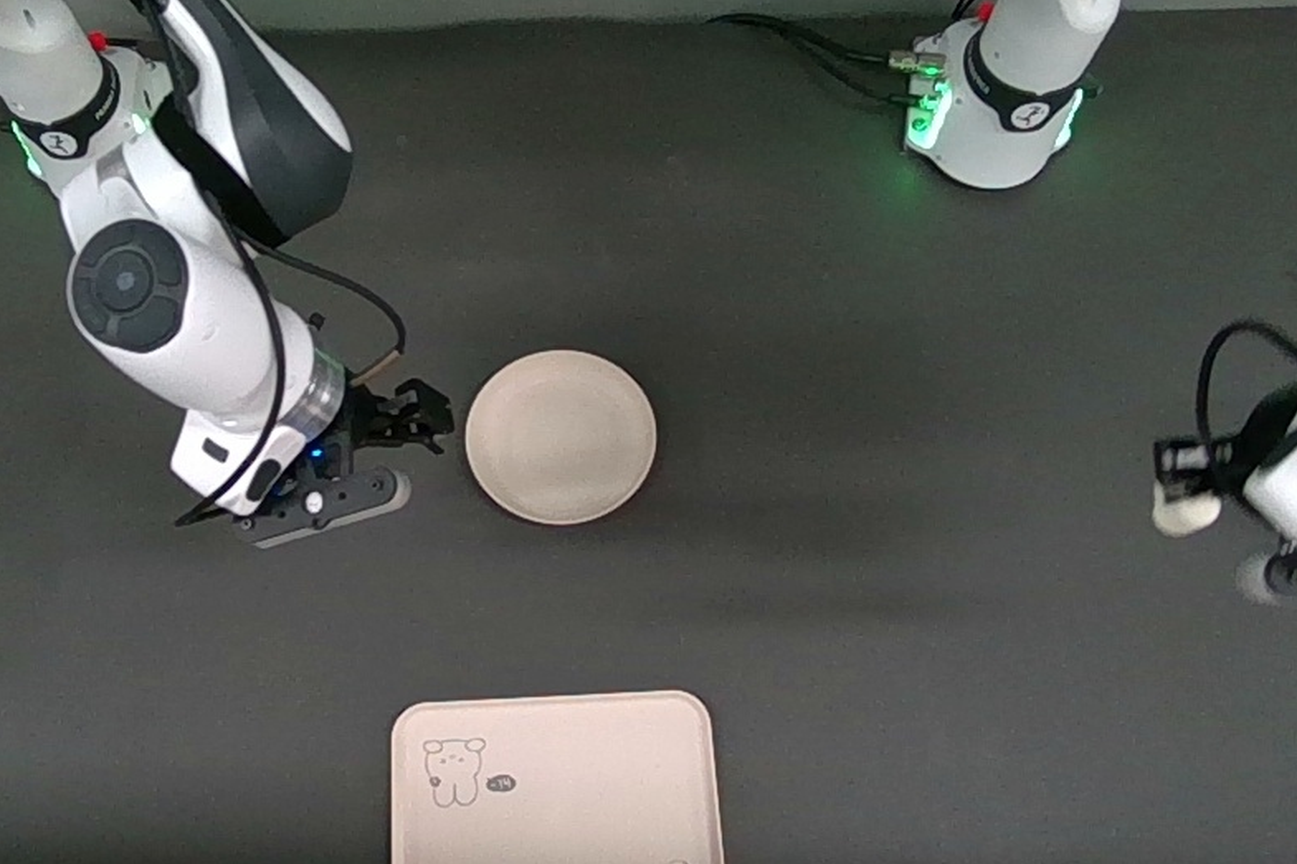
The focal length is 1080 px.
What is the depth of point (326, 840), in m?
1.012
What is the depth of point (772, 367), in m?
1.158
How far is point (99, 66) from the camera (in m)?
1.162
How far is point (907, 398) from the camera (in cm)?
113.8
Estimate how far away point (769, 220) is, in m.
1.222
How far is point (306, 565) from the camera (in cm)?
110.5
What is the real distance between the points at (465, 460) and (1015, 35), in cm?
68.8
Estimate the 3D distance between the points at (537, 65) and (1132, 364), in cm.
75.3
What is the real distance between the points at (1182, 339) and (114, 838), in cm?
120.0
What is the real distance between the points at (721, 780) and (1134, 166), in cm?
85.5
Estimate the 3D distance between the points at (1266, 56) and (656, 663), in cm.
103.8
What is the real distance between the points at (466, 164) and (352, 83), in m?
0.192
